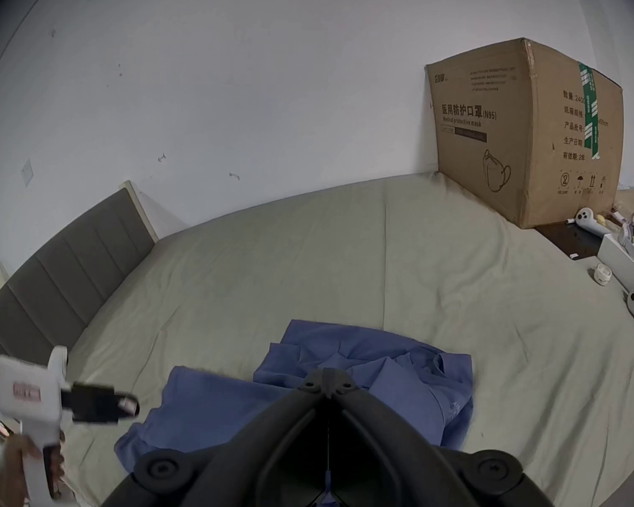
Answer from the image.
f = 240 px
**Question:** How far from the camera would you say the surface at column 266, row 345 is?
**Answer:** 0.376 m

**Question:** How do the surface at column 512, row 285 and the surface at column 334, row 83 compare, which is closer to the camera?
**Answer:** the surface at column 512, row 285

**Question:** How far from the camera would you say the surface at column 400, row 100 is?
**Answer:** 0.847 m

